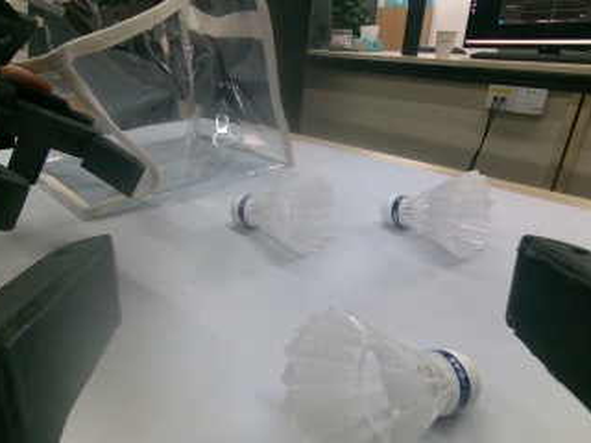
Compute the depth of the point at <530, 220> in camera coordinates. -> 36.6 cm
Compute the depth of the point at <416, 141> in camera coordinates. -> 162.3 cm
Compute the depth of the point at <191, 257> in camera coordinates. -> 28.5 cm
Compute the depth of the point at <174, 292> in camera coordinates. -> 24.6 cm
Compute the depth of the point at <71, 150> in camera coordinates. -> 24.1 cm
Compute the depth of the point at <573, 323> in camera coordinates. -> 7.5 cm
